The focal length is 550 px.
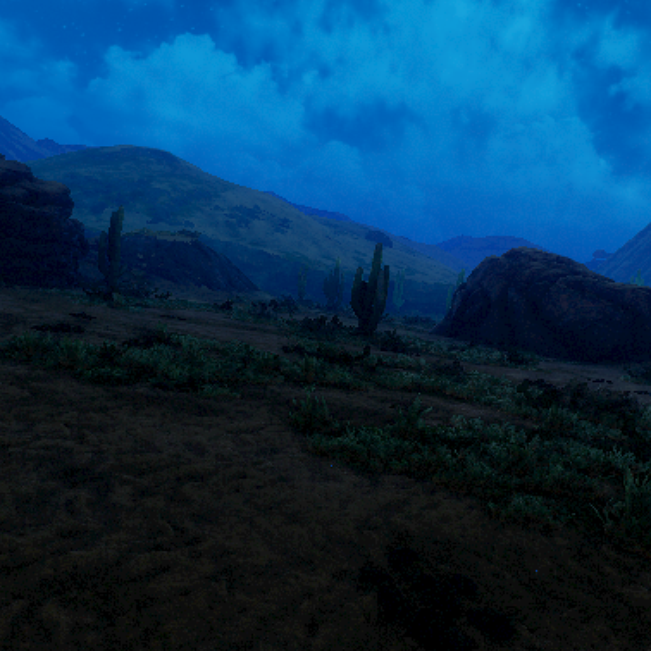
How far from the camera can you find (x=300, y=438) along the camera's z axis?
5.19 meters

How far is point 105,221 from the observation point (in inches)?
2546

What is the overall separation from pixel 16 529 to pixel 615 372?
18759mm

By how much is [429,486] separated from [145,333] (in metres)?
8.45

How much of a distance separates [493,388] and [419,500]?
20.3 feet

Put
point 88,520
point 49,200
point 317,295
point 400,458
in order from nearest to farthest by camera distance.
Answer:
point 88,520 < point 400,458 < point 49,200 < point 317,295

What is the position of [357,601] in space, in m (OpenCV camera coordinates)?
(0.15, 1.28, 2.47)

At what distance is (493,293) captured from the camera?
24471 mm

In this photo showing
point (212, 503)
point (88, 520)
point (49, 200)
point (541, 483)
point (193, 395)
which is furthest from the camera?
point (49, 200)

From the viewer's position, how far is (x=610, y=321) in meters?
20.4

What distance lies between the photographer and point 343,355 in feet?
35.5

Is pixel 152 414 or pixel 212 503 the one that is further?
pixel 152 414

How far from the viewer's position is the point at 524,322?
74.5 feet

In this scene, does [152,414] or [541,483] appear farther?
[152,414]

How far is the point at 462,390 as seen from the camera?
9.09 meters

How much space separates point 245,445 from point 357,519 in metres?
1.66

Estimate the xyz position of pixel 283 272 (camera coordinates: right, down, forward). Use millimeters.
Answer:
(-4535, -5844, 64422)

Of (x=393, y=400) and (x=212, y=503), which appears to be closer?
(x=212, y=503)

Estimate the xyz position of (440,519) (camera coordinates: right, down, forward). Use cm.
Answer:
(78, 132, 360)

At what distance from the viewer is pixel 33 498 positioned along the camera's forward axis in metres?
3.30

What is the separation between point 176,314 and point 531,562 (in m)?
14.9

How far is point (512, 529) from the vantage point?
3.55 m

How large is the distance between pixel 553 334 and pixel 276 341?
1382 cm
